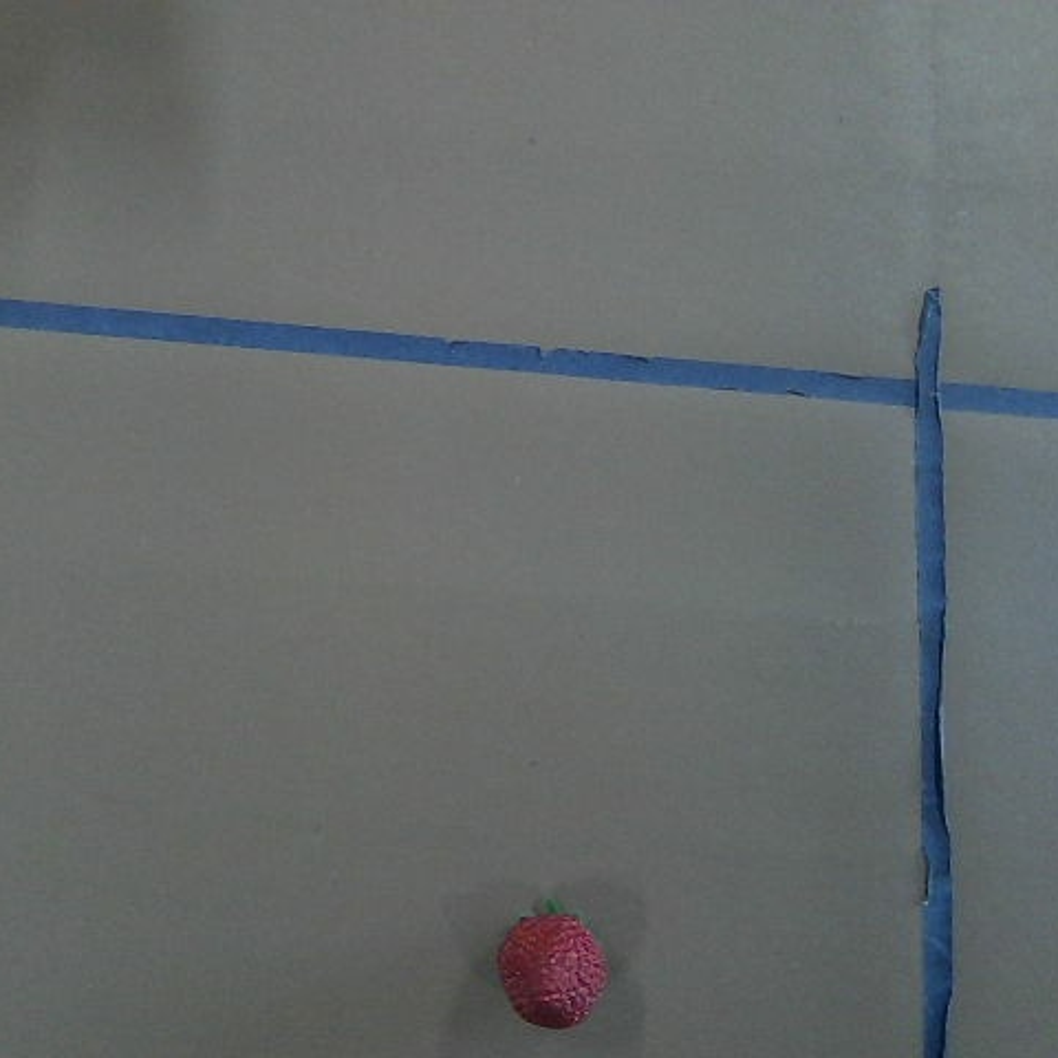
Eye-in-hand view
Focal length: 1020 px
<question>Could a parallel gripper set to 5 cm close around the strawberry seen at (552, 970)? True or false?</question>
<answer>true</answer>
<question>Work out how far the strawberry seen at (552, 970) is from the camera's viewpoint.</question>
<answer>Looks like 11.1 in.</answer>
